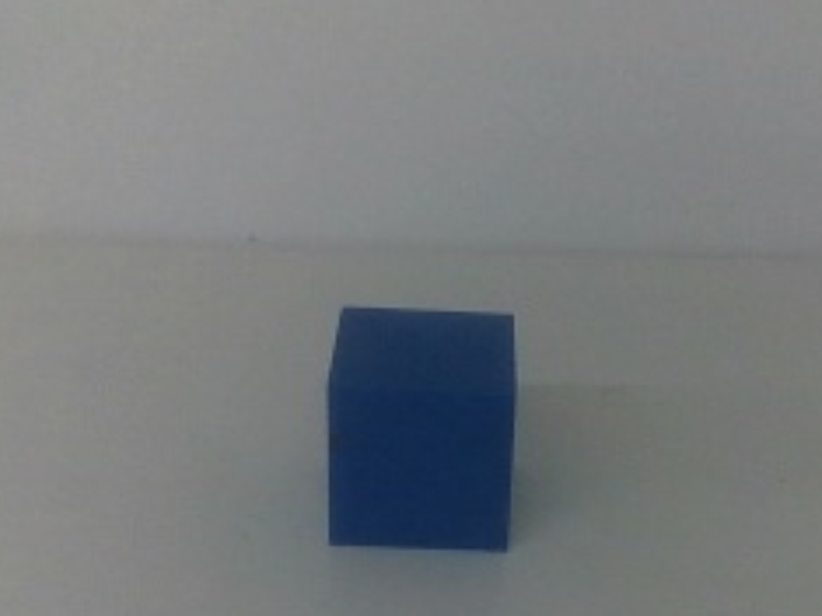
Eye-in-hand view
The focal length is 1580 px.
Can I get the width of the blue cube @ <424, 428>?
about 5.0 cm
